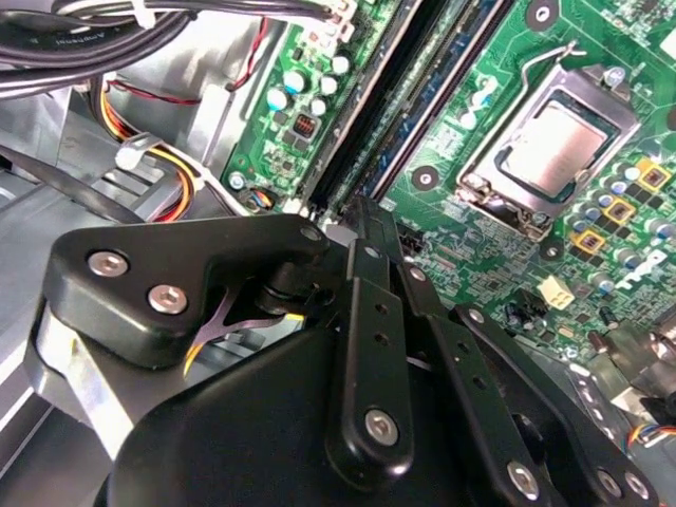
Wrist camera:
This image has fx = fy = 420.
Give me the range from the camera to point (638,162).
Somewhere near 17.8 centimetres.
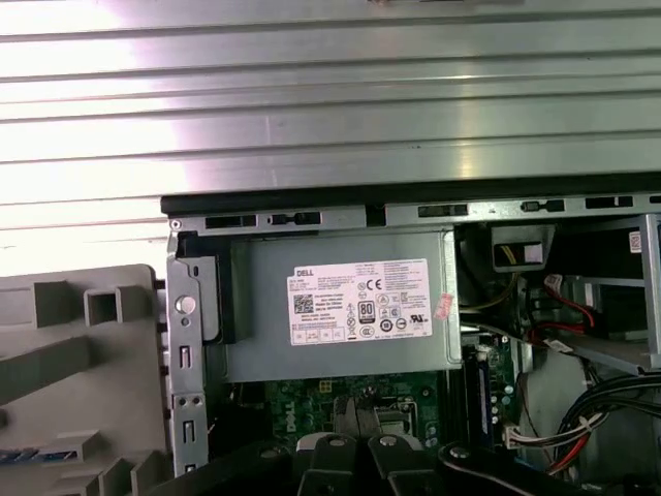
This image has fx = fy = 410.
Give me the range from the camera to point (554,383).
Somewhere near 38.1 centimetres.
